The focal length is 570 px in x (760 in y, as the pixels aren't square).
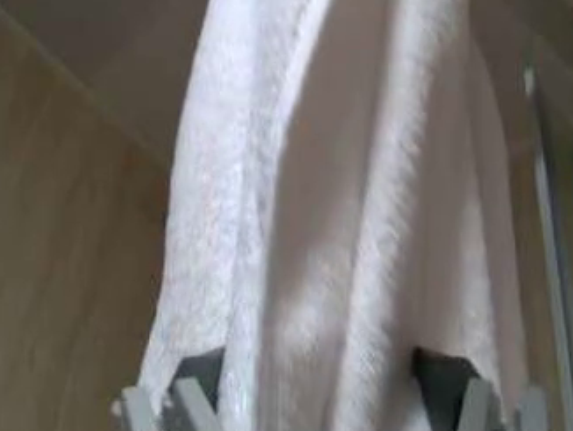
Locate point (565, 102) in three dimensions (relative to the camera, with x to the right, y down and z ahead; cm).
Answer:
(27.3, -8.3, 55.6)

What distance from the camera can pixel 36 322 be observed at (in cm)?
93.1

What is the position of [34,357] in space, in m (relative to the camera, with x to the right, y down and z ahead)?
(-0.399, 0.167, 0.915)

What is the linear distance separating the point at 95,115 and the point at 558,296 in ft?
2.968

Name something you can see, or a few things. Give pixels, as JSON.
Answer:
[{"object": "towel", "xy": [336, 141]}]

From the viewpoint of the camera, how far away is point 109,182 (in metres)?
1.088

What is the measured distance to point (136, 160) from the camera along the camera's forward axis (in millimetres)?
1143

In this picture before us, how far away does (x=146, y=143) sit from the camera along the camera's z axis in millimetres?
1173

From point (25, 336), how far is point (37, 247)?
0.376ft

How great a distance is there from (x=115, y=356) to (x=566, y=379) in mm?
775

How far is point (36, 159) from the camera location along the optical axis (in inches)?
39.39

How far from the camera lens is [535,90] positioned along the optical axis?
0.547 metres

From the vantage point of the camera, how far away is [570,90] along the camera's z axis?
552 mm

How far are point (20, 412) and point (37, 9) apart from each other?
0.537 m

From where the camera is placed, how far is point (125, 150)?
113.3 centimetres
